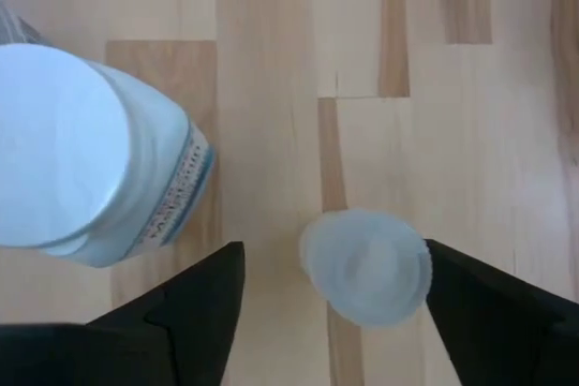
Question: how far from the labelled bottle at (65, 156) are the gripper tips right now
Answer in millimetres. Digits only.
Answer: 75

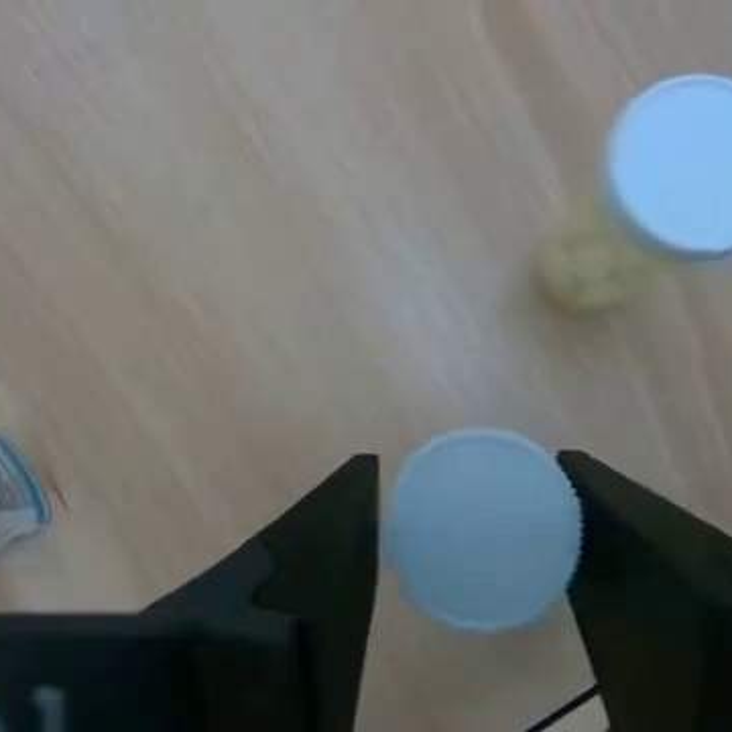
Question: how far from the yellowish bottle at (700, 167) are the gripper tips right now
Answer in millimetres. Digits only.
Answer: 59

